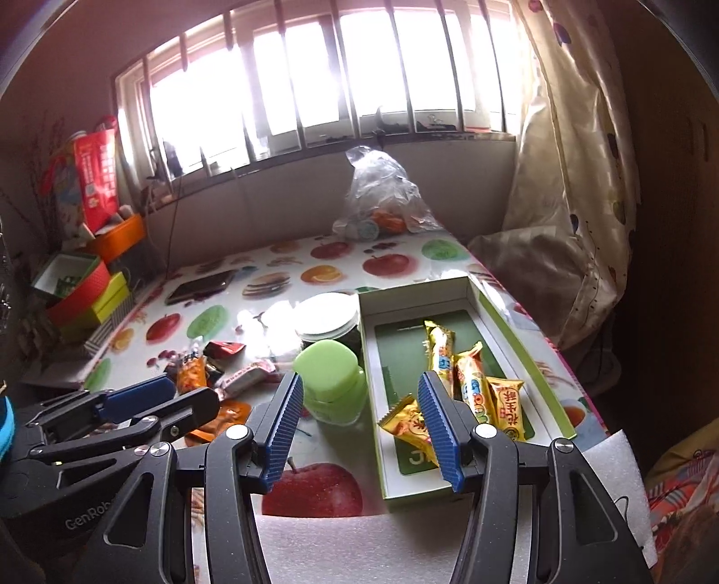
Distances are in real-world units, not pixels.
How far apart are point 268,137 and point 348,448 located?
705 mm

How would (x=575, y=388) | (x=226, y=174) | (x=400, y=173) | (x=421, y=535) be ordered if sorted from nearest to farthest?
(x=421, y=535) < (x=575, y=388) < (x=400, y=173) < (x=226, y=174)

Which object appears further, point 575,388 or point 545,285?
point 545,285

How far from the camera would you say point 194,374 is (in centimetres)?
27.8

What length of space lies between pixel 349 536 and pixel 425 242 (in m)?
0.490

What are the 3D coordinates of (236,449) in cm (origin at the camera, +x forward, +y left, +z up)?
(6.7, 3.5, -4.2)

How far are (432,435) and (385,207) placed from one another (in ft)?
1.622

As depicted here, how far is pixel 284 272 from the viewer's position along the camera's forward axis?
1.680 ft

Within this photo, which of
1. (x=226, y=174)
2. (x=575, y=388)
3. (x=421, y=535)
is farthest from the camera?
(x=226, y=174)

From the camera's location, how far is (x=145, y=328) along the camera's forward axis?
1.416ft

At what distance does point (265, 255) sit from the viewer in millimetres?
610

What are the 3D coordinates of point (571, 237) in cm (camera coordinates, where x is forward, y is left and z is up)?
(47.5, -48.3, 15.3)

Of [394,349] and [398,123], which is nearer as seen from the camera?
[394,349]

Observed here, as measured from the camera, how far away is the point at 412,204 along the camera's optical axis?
0.489 m

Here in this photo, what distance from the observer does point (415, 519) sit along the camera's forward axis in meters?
0.144

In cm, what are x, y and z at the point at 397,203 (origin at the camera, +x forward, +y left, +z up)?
(50.0, -7.5, 19.4)

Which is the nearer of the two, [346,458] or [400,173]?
[346,458]

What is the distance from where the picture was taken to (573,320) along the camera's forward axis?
0.452 meters

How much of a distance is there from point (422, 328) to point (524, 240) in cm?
43.0

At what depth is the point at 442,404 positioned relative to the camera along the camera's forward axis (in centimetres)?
9.1

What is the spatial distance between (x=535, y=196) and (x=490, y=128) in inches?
8.96

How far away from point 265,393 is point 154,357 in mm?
242

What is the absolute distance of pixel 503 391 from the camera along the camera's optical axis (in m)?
0.198
